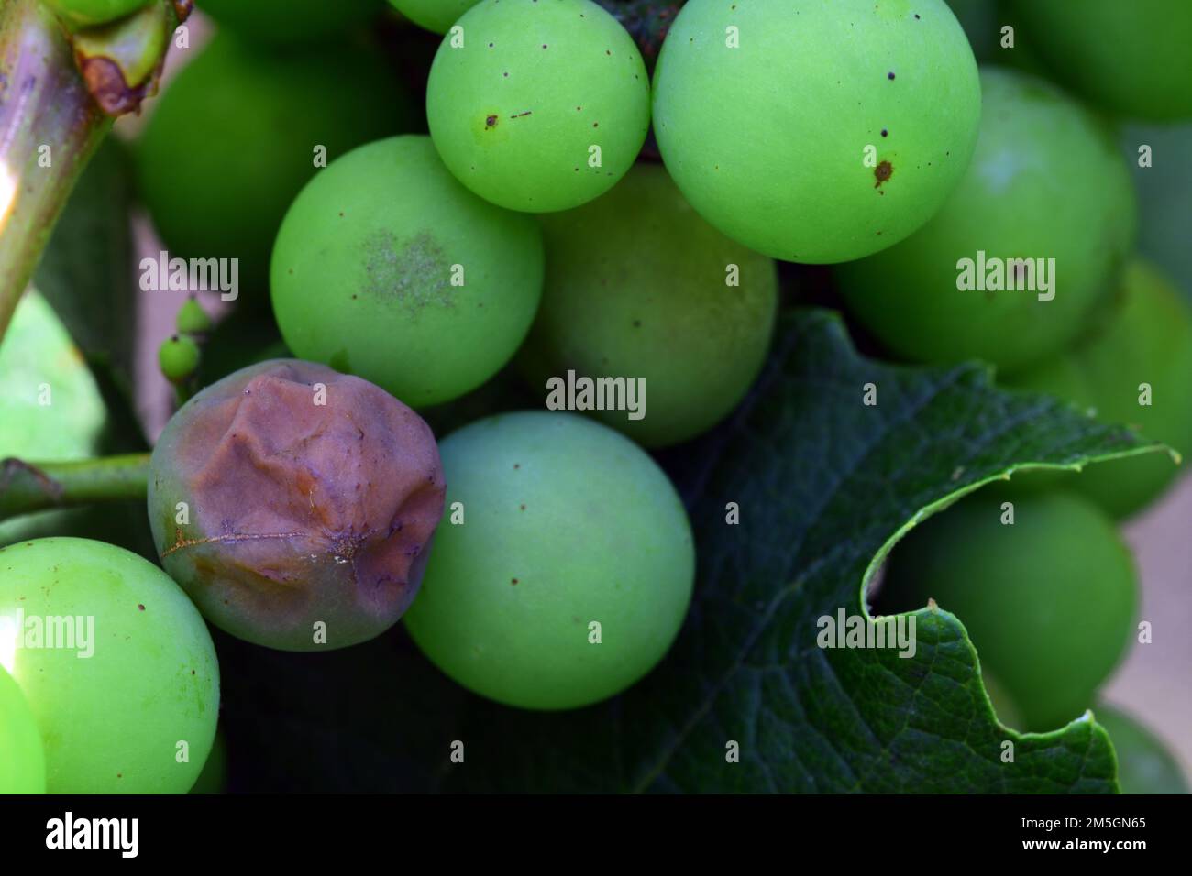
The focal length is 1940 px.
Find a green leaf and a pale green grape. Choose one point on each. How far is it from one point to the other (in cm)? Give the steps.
Green leaf: pixel (743, 618), depth ≈ 10.0 cm
Pale green grape: pixel (998, 223), depth ≈ 10.1 cm
Difference across the image ≈ 2.5 cm
Depth difference = 10.1 - 10.0 = 0.1 cm
Total distance = sqrt(difference across the image^2 + depth difference^2) = sqrt(2.5^2 + 0.1^2) = 2.5 cm
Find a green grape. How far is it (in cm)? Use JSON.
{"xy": [553, 562], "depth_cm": 8.8}
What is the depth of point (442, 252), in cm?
8.7
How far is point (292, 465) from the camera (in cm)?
8.0
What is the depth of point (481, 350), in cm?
8.9
